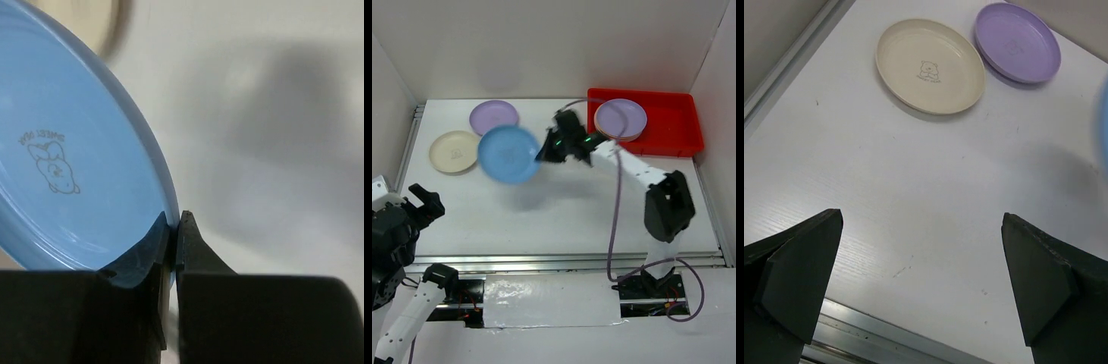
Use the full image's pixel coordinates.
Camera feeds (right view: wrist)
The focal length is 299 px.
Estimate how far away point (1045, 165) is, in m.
0.54
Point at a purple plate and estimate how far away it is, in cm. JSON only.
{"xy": [1017, 42], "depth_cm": 62.6}
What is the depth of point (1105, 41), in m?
0.68
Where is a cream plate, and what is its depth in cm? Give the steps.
Pixel: (930, 66)
Edge pixels: (879, 42), (981, 93)
Size in pixels = √((981 - 879)² + (93 - 42)²) = 114 px
Real size ≈ 19.7 cm
Distance = focal length · real size / size in pixels = 299 · 19.7 / 114 = 51.7 cm
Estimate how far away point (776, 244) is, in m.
0.10
